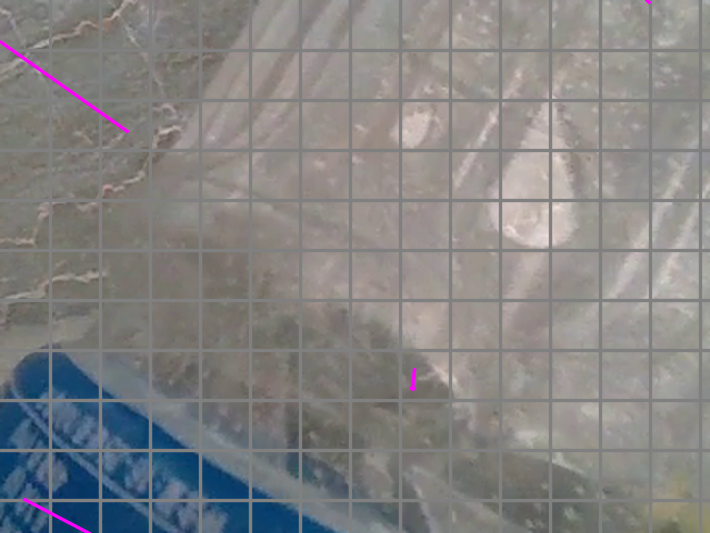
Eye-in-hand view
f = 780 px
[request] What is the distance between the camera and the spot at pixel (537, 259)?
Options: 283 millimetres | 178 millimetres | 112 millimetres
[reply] 112 millimetres
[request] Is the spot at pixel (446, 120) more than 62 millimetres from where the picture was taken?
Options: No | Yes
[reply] Yes
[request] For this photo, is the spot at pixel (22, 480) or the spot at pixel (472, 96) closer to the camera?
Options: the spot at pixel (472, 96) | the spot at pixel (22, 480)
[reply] the spot at pixel (22, 480)
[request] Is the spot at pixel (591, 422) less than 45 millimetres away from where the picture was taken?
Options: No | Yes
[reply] No
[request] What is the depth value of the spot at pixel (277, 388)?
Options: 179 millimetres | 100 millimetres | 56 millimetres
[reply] 100 millimetres
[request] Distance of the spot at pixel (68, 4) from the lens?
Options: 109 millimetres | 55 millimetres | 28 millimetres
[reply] 109 millimetres
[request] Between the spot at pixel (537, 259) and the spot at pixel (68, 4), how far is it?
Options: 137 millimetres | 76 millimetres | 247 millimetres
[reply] 76 millimetres
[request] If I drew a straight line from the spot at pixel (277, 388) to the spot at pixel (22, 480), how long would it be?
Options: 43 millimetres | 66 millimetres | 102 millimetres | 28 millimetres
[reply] 43 millimetres
